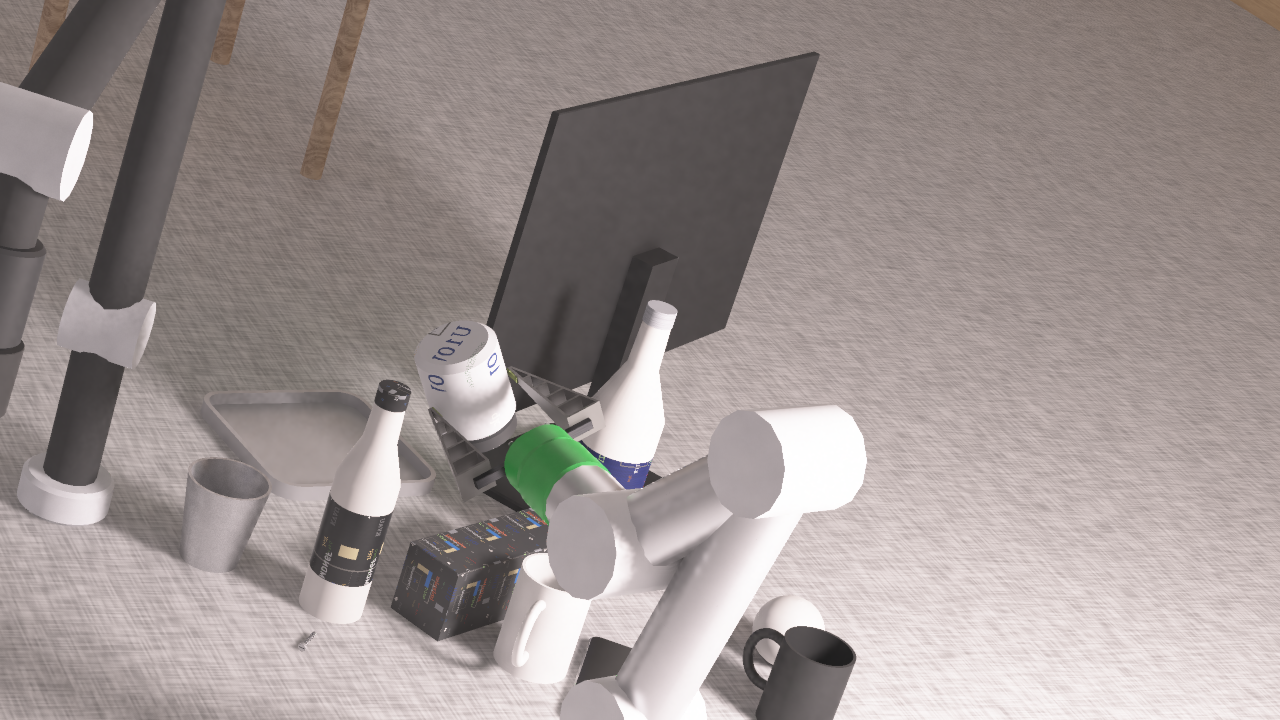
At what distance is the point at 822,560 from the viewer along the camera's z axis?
2904 millimetres

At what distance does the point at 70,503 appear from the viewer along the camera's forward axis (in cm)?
247.0

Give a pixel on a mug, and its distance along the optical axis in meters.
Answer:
[801,673], 2.501 meters

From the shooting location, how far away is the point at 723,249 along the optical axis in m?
2.952

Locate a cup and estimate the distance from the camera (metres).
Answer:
(220, 512), 2.451 metres

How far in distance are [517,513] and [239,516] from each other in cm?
29.3

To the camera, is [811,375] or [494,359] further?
[811,375]

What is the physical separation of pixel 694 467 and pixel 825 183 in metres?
2.091

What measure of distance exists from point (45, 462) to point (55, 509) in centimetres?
4.8

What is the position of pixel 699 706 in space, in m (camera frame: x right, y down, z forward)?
(0.048, 0.279, 2.172)

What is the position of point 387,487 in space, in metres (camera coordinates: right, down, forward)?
(-0.227, 0.115, 2.426)

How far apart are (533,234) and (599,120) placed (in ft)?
0.410

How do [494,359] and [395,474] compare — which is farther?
[395,474]

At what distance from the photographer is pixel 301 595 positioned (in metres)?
2.482

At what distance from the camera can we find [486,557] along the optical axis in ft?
8.253

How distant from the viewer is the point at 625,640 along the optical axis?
2.609m

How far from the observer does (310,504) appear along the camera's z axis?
2665 millimetres

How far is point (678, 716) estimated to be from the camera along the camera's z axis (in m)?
2.142

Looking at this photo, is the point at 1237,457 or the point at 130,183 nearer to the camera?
the point at 130,183
